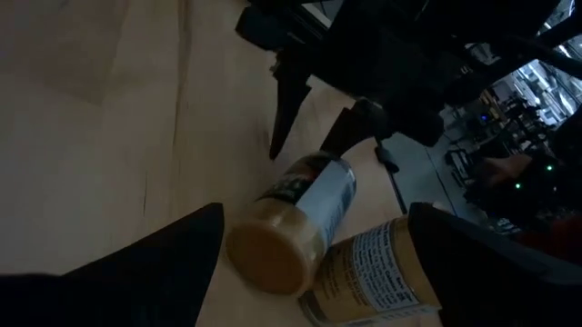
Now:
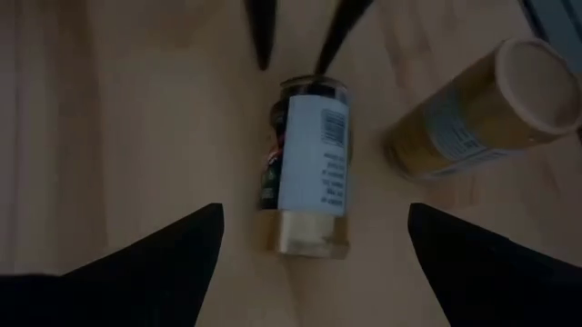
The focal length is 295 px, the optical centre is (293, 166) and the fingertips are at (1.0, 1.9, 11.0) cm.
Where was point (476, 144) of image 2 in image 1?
[409, 298]
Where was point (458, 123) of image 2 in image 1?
[395, 272]
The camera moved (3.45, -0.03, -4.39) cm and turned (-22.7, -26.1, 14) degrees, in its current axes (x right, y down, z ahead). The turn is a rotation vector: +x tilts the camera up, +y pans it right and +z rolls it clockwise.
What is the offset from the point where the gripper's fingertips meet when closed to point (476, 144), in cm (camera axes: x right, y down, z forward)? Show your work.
In image 1: (409, 298)
Lens distortion: small
Without the rotation = (409, 298) rotated by (22.7, 26.1, -14) degrees = (618, 137)
Shift in x = 618 - 476 = 142 px
Pixels from centre = 618 - 293 = 325 px
Depth = (focal length * move right - pixels from centre * move ahead) / shift = (295 * 3.45 - 325 * (-4.39)) / 142 = (1017.75 - (-1426.75)) / 142 = 2444.5 / 142 = 17.2 cm
Right of the camera = (x - centre x) * depth / focal length = (476 - 293) * 17.2 / 295 = 10.7 cm
Down from the camera = (y - centre y) * depth / focal length = (144 - 166) * 17.2 / 295 = -1.3 cm
From the fingertips = (right, down, depth) - fingertips = (10.7, -1.3, 17.2) - (1.0, 1.9, 11.0) = (9.7, -3.2, 6.2) cm
Between the fingers? no
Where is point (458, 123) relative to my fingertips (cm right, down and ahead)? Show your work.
In image 1: (395, 272)
Lens distortion: small
Without the rotation = (395, 272) rotated by (22.7, 26.1, -14) degrees = (594, 109)
Shift in x = 594 - 458 = 136 px
Pixels from centre = 594 - 293 = 301 px
Depth = (focal length * move right - pixels from centre * move ahead) / shift = (295 * 3.45 - 301 * (-4.39)) / 136 = (1017.75 - (-1321.39)) / 136 = 2339.14 / 136 = 17.2 cm
Right of the camera = (x - centre x) * depth / focal length = (458 - 293) * 17.2 / 295 = 9.6 cm
Down from the camera = (y - centre y) * depth / focal length = (123 - 166) * 17.2 / 295 = -2.5 cm
From the fingertips = (right, down, depth) - fingertips = (9.6, -2.5, 17.2) - (1.0, 1.9, 11.0) = (8.6, -4.4, 6.2) cm
Between the fingers? no
